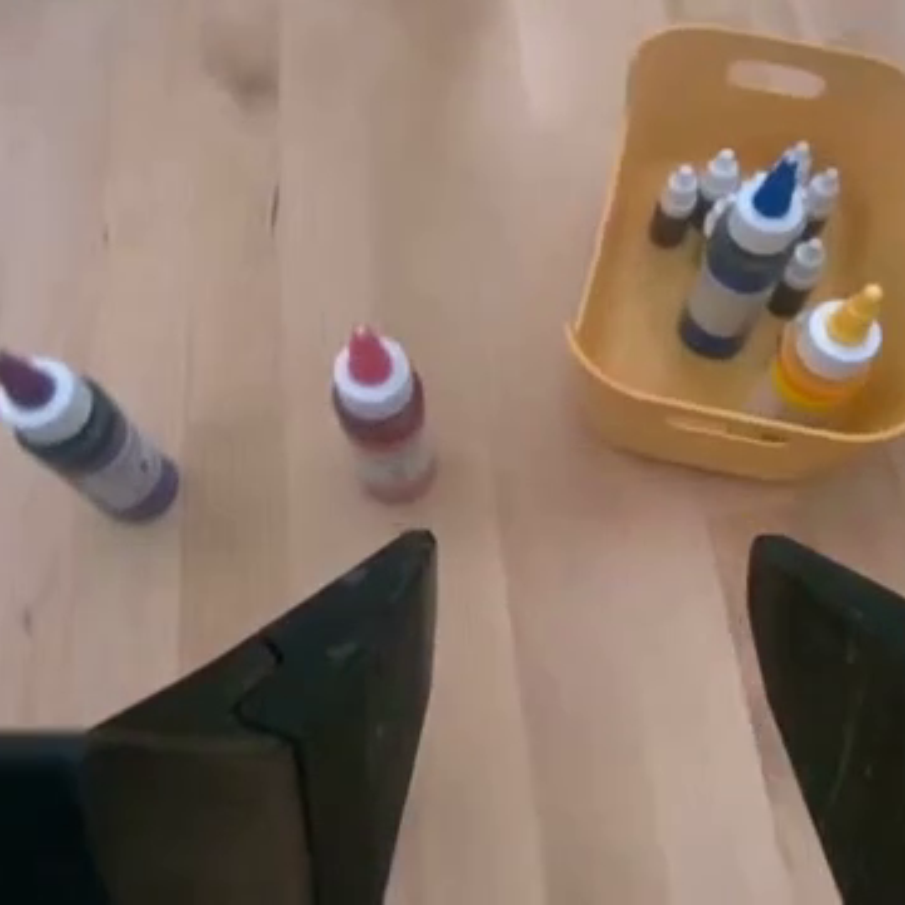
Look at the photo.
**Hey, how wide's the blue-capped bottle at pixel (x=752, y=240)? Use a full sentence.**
Side to side, the width of the blue-capped bottle at pixel (x=752, y=240) is about 0.032 metres.

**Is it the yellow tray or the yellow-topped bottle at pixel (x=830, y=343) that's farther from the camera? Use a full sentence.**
When the yellow tray and the yellow-topped bottle at pixel (x=830, y=343) are compared by camera distance, the farther is the yellow tray.

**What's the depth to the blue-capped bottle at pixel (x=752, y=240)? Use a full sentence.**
The scene depth at the blue-capped bottle at pixel (x=752, y=240) is 0.323 metres.

